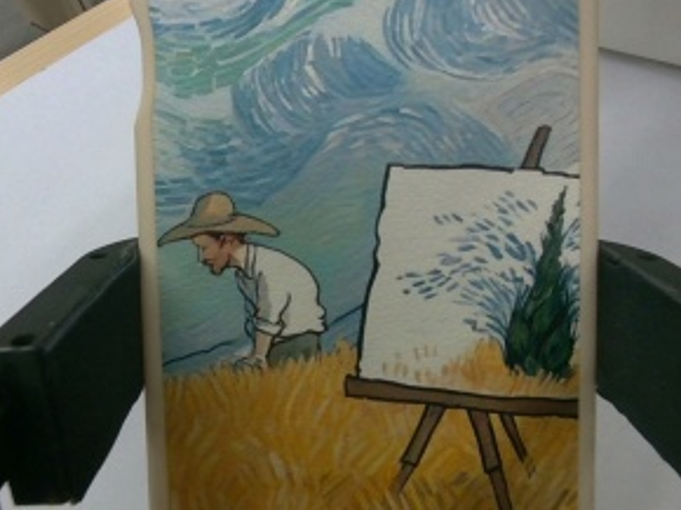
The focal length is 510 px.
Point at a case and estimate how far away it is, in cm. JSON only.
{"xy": [365, 238], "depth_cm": 7.9}
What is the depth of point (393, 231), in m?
0.079
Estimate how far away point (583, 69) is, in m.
0.078
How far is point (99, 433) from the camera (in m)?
0.071
